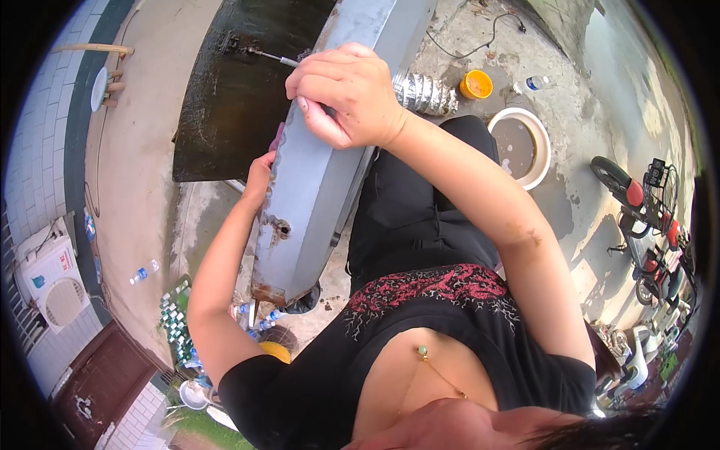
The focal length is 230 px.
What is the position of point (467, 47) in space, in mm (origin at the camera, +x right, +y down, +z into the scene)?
(515, -842, 726)

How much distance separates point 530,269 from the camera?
7.59 inches

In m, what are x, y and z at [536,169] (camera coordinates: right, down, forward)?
(0.846, -0.282, 0.812)

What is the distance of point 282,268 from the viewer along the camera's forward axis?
0.272 metres

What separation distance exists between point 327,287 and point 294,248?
3.390 ft

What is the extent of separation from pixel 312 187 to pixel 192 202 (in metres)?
1.048

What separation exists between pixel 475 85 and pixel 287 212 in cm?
102.5

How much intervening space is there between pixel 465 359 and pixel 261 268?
0.254m

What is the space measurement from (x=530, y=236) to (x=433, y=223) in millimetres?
254

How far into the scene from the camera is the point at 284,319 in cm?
143.4

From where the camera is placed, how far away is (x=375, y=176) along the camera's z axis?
1.609 feet

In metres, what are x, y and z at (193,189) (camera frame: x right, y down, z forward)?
(-0.788, -0.193, 0.902)

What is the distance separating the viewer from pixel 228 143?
428mm

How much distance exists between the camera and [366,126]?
0.181 metres

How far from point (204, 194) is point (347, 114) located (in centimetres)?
103.0

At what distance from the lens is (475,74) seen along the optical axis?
0.706 meters

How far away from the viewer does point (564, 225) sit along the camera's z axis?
91.5cm

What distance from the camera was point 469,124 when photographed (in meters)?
0.485
